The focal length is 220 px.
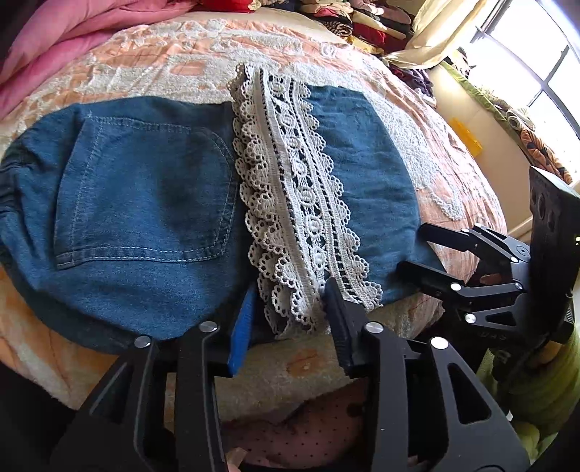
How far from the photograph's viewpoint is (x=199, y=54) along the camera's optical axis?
0.749 ft

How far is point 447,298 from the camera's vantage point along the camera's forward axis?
0.118 metres

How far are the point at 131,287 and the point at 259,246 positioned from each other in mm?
70

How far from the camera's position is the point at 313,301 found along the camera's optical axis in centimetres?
10.8

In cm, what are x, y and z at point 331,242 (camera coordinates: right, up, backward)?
(2.6, -0.6, -13.4)

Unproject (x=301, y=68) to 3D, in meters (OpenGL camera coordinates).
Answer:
(0.020, 0.259, -0.286)

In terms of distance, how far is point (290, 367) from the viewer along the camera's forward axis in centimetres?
12.7

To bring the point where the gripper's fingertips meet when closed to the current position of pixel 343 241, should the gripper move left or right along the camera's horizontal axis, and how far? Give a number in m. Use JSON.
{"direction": "right", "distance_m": 0.035}

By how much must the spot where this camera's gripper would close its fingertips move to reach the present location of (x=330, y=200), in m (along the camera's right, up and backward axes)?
(0.028, 0.055, -0.014)

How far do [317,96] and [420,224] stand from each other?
15.8 cm

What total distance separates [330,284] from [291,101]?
14.2 centimetres

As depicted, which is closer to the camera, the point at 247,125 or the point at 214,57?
the point at 247,125

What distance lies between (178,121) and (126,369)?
0.502ft

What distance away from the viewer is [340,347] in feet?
0.244

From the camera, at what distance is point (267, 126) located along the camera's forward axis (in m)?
0.138

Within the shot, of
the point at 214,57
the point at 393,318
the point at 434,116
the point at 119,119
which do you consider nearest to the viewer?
the point at 119,119

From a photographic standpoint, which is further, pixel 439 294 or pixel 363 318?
pixel 439 294

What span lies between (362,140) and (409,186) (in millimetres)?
65

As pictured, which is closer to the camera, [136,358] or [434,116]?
[136,358]

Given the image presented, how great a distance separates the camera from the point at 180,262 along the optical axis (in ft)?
0.342

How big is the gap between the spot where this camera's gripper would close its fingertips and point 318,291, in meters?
0.025

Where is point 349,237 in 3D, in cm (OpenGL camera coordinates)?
(4.0, -0.4, -14.3)

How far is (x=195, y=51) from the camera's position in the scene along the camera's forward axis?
0.754 feet

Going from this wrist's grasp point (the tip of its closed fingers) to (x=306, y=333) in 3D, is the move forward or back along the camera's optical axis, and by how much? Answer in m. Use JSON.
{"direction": "back", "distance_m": 0.025}

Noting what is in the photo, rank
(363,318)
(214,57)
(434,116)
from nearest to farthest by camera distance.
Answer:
(363,318), (214,57), (434,116)

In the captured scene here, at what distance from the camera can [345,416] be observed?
0.254 meters

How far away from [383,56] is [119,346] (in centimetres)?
196.3
